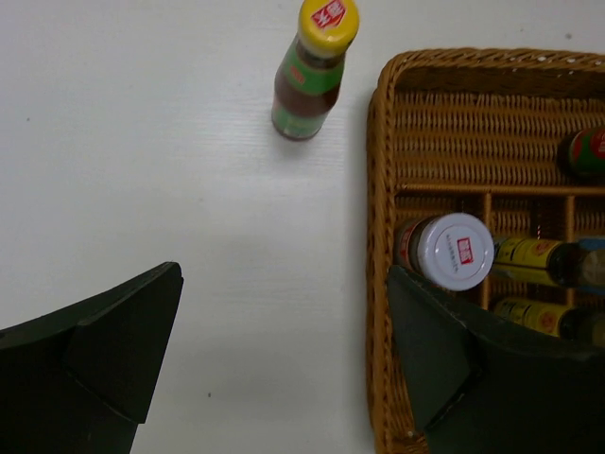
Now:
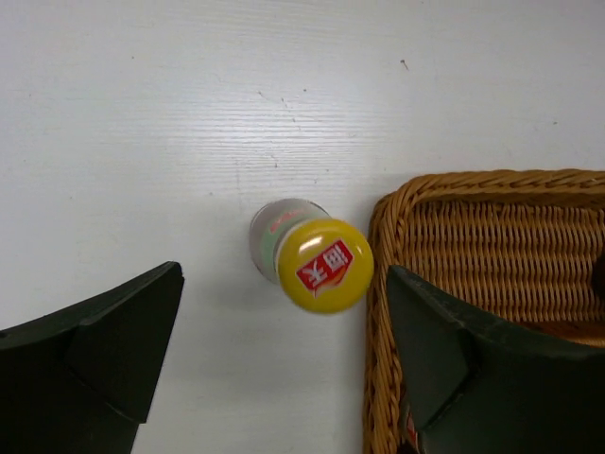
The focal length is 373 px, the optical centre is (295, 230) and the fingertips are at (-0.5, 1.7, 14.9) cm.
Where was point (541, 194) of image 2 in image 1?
[505, 73]
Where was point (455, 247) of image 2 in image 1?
[439, 129]
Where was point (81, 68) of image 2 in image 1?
out of view
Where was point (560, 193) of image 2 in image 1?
[519, 70]
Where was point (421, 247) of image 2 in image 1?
[410, 128]
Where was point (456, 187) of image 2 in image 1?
[433, 60]
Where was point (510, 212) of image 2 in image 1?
[485, 101]
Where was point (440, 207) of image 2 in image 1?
[426, 95]
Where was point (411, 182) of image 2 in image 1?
[396, 57]
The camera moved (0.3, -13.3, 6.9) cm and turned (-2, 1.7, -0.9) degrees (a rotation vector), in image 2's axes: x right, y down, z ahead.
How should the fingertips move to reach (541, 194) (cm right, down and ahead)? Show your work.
In image 1: (505, 73)
Lens distortion: small
Corrected for the turn = (505, 73) rotated by (2, -1.7, 0.9) degrees = (496, 63)
Disparity in y = 63 - 194 = -131 px
Pixels from centre = 63 - 230 = -167 px
Depth = (focal length * move down - pixels from centre * move ahead) / disparity = (373 * (-13.3) - (-167) * 6.9) / (-131) = (-4960.9 - (-1152.3)) / (-131) = -3808.6 / (-131) = 29.1 cm
Right of the camera ≈ 19.5 cm
Down from the camera ≈ -2.9 cm
Offset = (right, down, depth) - fingertips = (19.5, -2.9, 29.1) - (-0.5, 1.7, 14.9) = (20.0, -4.6, 14.2) cm
Would the fingertips close on that exact spot? no
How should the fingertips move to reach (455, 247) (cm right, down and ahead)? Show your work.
In image 1: (439, 129)
Lens distortion: small
Corrected for the turn = (439, 129) rotated by (2, -1.7, 0.9) degrees = (429, 118)
Disparity in y = 118 - 247 = -129 px
Pixels from centre = 118 - 230 = -112 px
Depth = (focal length * move down - pixels from centre * move ahead) / disparity = (373 * (-13.3) - (-112) * 6.9) / (-129) = (-4960.9 - (-772.8)) / (-129) = -4188.1 / (-129) = 32.5 cm
Right of the camera = (x - centre x) * depth / focal length = (455 - 295) * 32.5 / 373 = 13.9 cm
Down from the camera = (y - centre y) * depth / focal length = (247 - 230) * 32.5 / 373 = 1.5 cm
Offset = (right, down, depth) - fingertips = (13.9, 1.5, 32.5) - (-0.5, 1.7, 14.9) = (14.4, -0.2, 17.6) cm
Would the fingertips close on that exact spot? no
